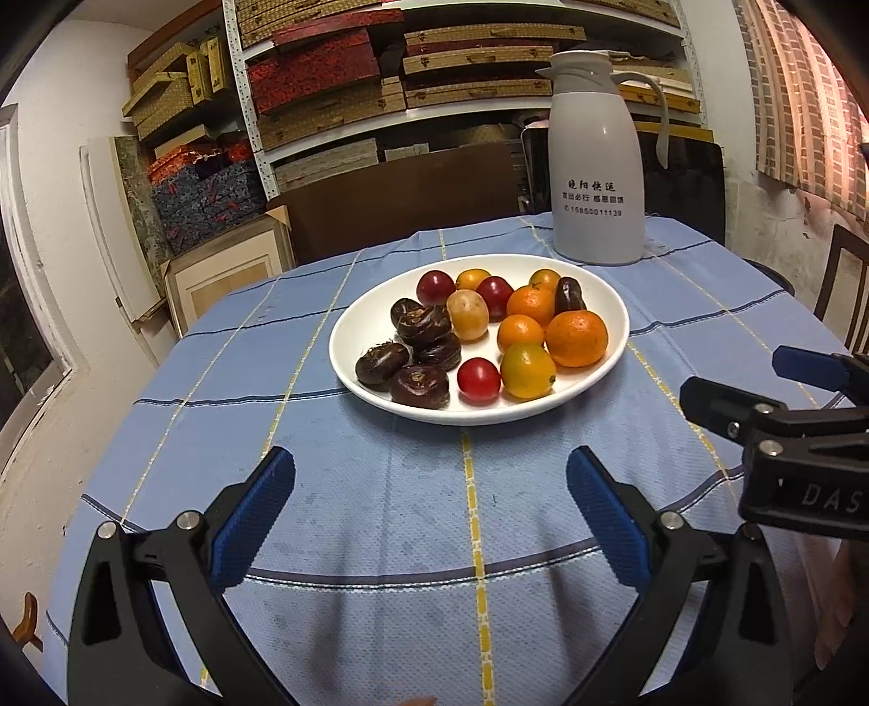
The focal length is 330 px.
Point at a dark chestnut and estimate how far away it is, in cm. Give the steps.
Position in the image: (417, 385)
Edges: (389, 386), (448, 386)
Size in the image = 448 − 389 = 59 px
Actual size ≈ 4.0 cm
Depth = focal length × actual size ÷ size in the image = 330 × 4.0 ÷ 59 = 22.4 cm
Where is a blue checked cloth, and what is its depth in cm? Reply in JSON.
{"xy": [363, 602], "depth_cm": 13.6}
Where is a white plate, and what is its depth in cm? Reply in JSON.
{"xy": [363, 327], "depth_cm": 32.0}
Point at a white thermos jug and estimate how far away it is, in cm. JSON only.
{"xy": [596, 165], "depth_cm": 32.1}
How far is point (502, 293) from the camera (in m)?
0.292
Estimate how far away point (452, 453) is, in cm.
20.8
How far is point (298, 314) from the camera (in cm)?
43.6
